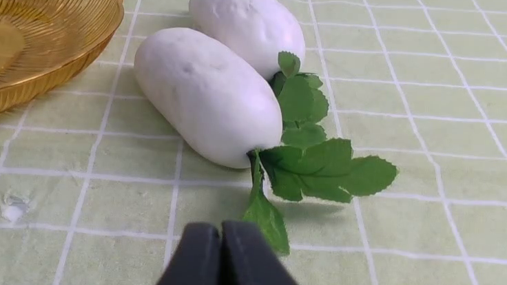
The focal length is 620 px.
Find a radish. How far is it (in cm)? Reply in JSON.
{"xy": [207, 91], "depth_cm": 33.1}
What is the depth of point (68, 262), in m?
0.29
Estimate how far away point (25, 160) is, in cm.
34.5
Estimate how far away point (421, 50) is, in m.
0.47
